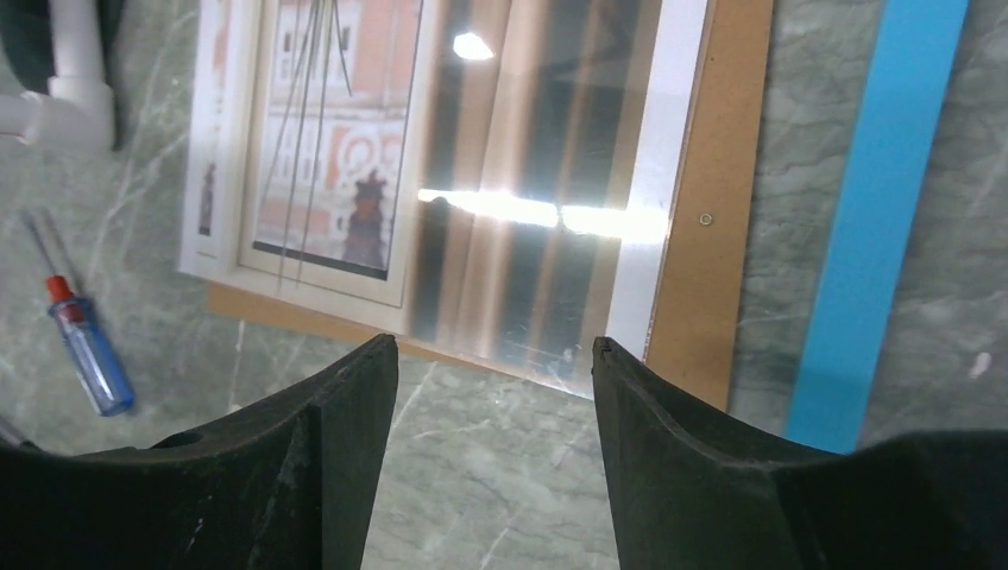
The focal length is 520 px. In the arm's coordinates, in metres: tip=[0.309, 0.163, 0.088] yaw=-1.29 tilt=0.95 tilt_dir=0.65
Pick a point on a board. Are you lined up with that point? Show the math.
Board: at (707, 226)
Spot straight below the gripper: (582, 325)
Error right in the image ≈ 0.050 m
Error up in the image ≈ 0.039 m
Image right, in the arm's axes = (cos(yaw), sin(yaw)) = (cos(-1.29), sin(-1.29)) = (0.277, -0.961)
Image up, in the arm's axes = (-sin(yaw), cos(yaw)) = (0.961, 0.277)
Move = error right × image right + error up × image up = 0.050 × (0.277, -0.961) + 0.039 × (0.961, 0.277) = (0.051, -0.037) m
New position = tip + move = (0.309, 0.163) + (0.051, -0.037) = (0.360, 0.126) m
Distance to move = √(0.051² + (-0.037)²) = 0.063 m
Lined up (within 0.02 m)? 0.063 ≥ 0.02, so no
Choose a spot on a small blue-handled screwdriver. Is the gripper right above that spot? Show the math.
Small blue-handled screwdriver: at (86, 344)
Spot straight below the gripper: (582, 325)
Error right in the image ≈ -0.372 m
Error up in the image ≈ -0.029 m
Image right, in the arm's axes = (cos(yaw), sin(yaw)) = (cos(-1.29), sin(-1.29)) = (0.277, -0.961)
Image up, in the arm's axes = (-sin(yaw), cos(yaw)) = (0.961, 0.277)
Move = error right × image right + error up × image up = -0.372 × (0.277, -0.961) + (-0.029) × (0.961, 0.277) = (-0.131, 0.349) m
New position = tip + move = (0.309, 0.163) + (-0.131, 0.349) = (0.178, 0.512) m
Distance to move = √((-0.131)² + 0.349²) = 0.373 m
Lined up (within 0.02 m)? 0.373 ≥ 0.02, so no
